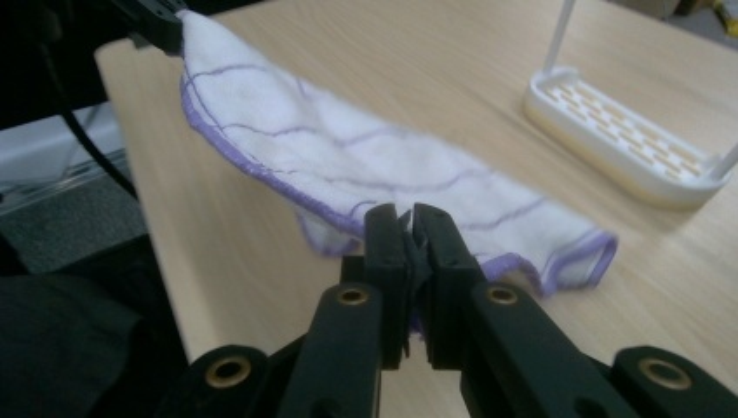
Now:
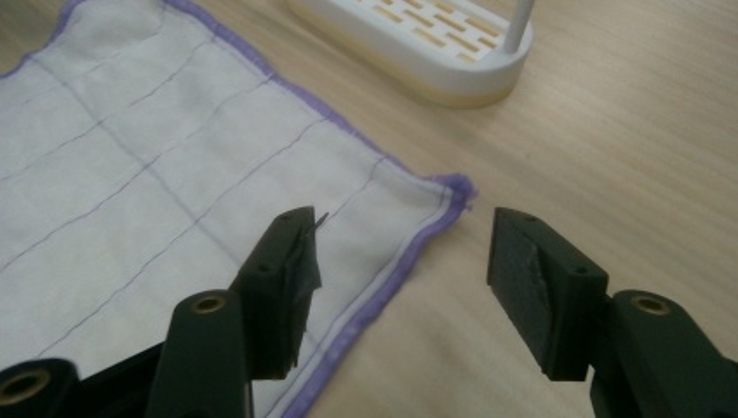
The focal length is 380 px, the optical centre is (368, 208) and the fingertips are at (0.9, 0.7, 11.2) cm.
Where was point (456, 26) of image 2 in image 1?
[661, 151]
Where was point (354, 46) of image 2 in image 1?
[578, 149]
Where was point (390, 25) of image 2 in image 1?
[610, 141]
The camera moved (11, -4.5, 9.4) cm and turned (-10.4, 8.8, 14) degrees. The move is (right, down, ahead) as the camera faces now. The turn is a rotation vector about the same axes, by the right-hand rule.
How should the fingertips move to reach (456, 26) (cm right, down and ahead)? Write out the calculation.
Match in image 1: (661, 151)
Lens distortion: small
Corrected for the turn = (661, 151) rotated by (10.4, -8.8, -14) degrees = (562, 26)
Parallax in x = 562 - 456 = 106 px
Pixels from centre = 562 - 368 = 194 px
Depth = (focal length * move right - pixels from centre * move ahead) / parallax = (380 * 11 - 194 * 9.4) / 106 = (4180 - 1823.6) / 106 = 2356.4 / 106 = 22.2 cm
Right of the camera = (x - centre x) * depth / focal length = (456 - 368) * 22.2 / 380 = 5.1 cm
Down from the camera = (y - centre y) * depth / focal length = (26 - 208) * 22.2 / 380 = -10.6 cm
Offset = (right, down, depth) - fingertips = (5.1, -10.6, 22.2) - (0.9, 0.7, 11.2) = (4.2, -11.3, 11.0) cm
Would closing now pinch that exact spot? no
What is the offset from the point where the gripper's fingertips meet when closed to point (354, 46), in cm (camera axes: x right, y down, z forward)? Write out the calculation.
Match in image 1: (578, 149)
Lens distortion: small
Corrected for the turn = (578, 149) rotated by (10.4, -8.8, -14) degrees = (489, 40)
Parallax in x = 489 - 354 = 135 px
Pixels from centre = 489 - 368 = 121 px
Depth = (focal length * move right - pixels from centre * move ahead) / parallax = (380 * 11 - 121 * 9.4) / 135 = (4180 - 1137.4) / 135 = 3042.6 / 135 = 22.5 cm
Right of the camera = (x - centre x) * depth / focal length = (354 - 368) * 22.5 / 380 = -0.8 cm
Down from the camera = (y - centre y) * depth / focal length = (46 - 208) * 22.5 / 380 = -9.6 cm
Offset = (right, down, depth) - fingertips = (-0.8, -9.6, 22.5) - (0.9, 0.7, 11.2) = (-1.7, -10.3, 11.3) cm
Would closing now pinch that exact spot? no
